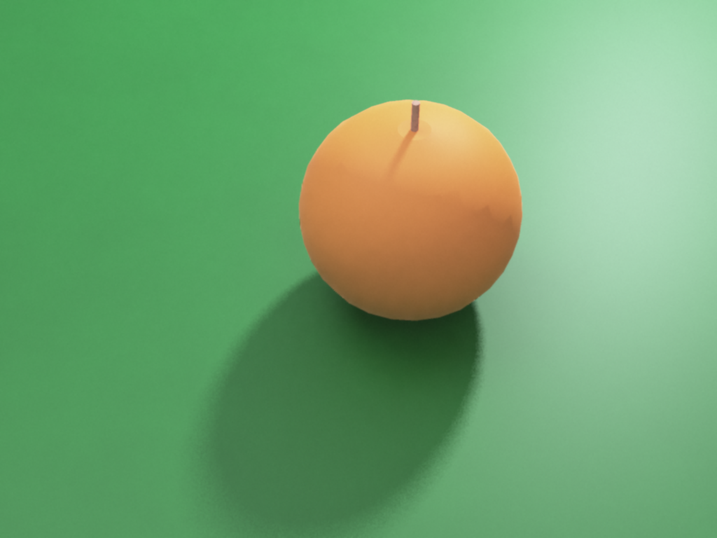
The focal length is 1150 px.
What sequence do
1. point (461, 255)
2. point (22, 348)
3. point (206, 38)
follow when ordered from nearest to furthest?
point (461, 255) → point (22, 348) → point (206, 38)

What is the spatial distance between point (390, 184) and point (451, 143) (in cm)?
2.4

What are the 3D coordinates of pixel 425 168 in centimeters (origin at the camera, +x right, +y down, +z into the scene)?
(2.0, -3.0, 34.3)

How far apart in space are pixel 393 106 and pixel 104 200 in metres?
0.127

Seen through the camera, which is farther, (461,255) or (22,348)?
(22,348)

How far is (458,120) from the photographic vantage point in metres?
0.360

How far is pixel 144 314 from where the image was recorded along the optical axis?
388 mm

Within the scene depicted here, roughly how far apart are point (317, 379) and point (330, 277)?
0.110ft

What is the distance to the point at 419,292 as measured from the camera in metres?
0.351

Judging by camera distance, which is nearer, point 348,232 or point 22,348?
point 348,232

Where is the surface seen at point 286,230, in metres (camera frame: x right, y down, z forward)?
(-0.026, -0.014, 0.418)

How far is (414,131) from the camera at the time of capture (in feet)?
1.153

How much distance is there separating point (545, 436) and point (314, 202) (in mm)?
102

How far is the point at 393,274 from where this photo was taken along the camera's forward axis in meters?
0.347

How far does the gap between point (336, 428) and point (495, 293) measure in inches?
3.13

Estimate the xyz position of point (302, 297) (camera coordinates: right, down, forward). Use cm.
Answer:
(-1.9, 1.0, 39.4)

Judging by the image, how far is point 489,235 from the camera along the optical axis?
349 mm

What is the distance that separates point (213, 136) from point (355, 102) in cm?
6.1

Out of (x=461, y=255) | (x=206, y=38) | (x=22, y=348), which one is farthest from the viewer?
(x=206, y=38)

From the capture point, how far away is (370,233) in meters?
0.344

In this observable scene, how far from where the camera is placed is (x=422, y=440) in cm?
35.2

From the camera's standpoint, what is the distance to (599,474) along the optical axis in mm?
344
